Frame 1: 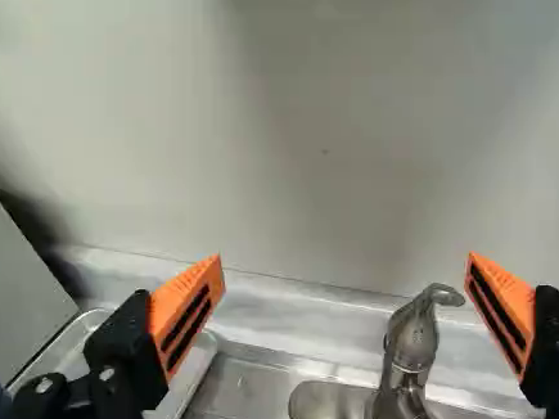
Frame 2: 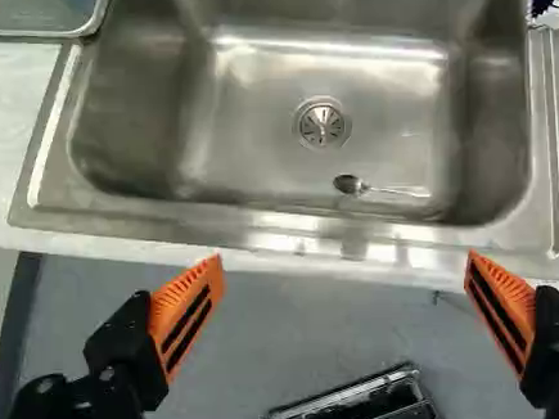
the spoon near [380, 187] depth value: 51.3 centimeters
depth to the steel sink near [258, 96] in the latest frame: 57.7 centimeters
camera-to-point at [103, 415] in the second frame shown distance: 10.8 centimeters
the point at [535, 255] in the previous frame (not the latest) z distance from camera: 28.7 centimeters
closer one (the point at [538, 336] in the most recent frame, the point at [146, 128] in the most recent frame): the point at [538, 336] in the most recent frame
